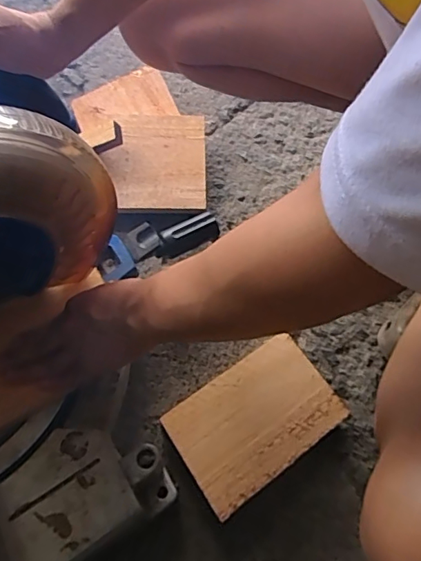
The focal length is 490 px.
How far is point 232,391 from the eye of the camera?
0.573m

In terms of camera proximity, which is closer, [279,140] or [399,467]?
[399,467]

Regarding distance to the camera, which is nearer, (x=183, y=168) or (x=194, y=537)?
(x=194, y=537)

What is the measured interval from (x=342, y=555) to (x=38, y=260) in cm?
40.7

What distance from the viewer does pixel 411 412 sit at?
26.3 cm

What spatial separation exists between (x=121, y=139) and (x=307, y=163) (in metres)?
0.279

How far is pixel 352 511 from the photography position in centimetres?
55.1

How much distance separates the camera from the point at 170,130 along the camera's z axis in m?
0.686

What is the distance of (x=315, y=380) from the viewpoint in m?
0.583

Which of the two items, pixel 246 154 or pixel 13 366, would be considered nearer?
pixel 13 366

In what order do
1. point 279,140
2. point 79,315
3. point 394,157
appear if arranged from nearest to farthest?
point 394,157 → point 79,315 → point 279,140

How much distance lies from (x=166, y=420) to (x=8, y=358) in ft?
0.582

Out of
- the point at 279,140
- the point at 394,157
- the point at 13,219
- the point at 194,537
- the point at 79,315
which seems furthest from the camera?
the point at 279,140

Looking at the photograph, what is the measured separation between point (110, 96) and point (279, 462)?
0.538m

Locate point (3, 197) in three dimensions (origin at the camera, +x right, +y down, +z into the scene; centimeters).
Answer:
(-15.3, -6.3, 35.7)

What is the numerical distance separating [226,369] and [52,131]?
0.353 metres

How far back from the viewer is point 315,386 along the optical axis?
0.580m

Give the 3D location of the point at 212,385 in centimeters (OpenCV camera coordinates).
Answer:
(0.1, 11.1, 57.6)

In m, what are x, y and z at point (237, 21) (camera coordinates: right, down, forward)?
(0.027, -0.264, 0.463)

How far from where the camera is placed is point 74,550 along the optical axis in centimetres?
45.4

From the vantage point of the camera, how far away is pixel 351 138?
175mm

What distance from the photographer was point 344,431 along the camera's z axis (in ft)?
1.916

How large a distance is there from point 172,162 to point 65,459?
0.386 m
